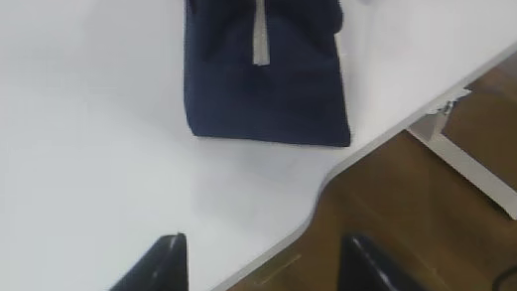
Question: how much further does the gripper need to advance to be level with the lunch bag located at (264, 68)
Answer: 24.3 cm or so.

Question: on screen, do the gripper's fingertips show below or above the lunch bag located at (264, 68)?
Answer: In the picture, the gripper's fingertips are below the lunch bag located at (264, 68).

